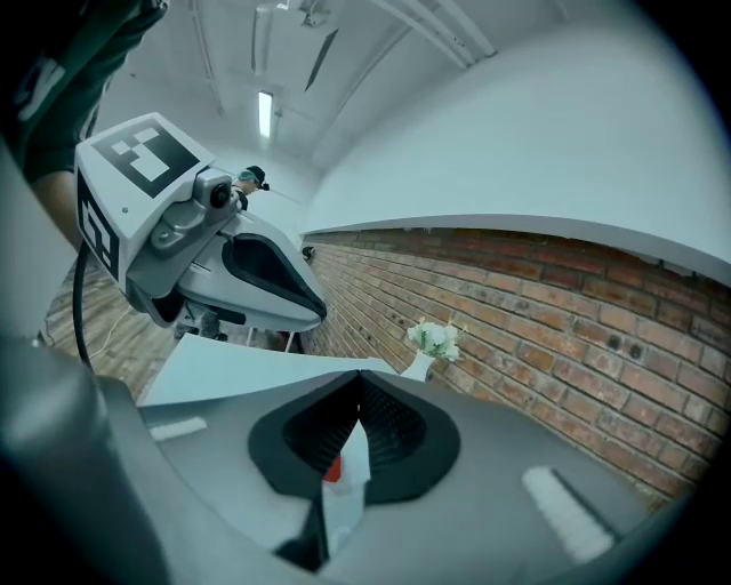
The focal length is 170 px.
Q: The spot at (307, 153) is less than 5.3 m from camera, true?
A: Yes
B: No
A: A: Yes
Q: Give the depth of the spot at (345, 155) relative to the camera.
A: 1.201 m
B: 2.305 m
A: B: 2.305 m
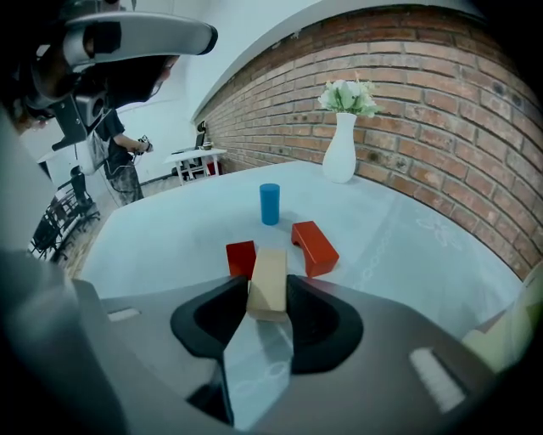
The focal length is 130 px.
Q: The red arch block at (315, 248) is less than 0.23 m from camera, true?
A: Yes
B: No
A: A: Yes
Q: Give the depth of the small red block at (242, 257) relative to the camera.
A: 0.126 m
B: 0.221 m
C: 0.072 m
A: A: 0.126 m
